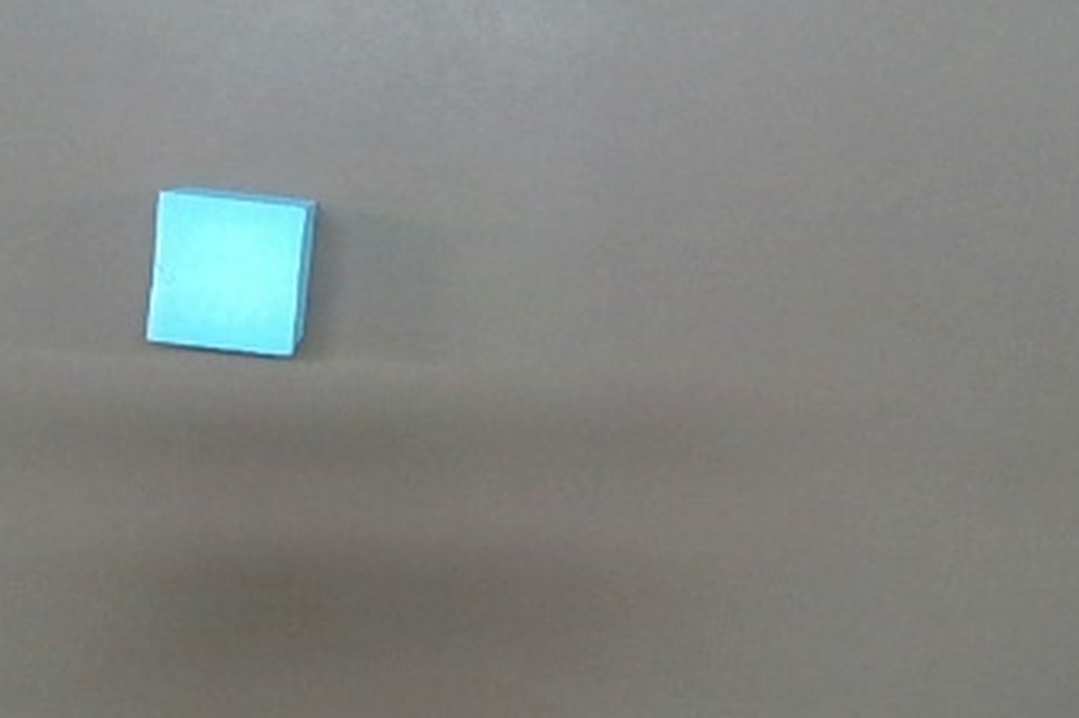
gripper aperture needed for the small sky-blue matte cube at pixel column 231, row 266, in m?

0.062 m.

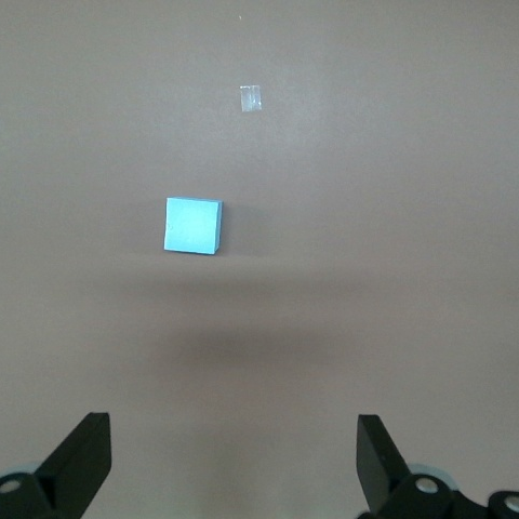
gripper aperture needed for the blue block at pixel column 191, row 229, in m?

0.063 m.

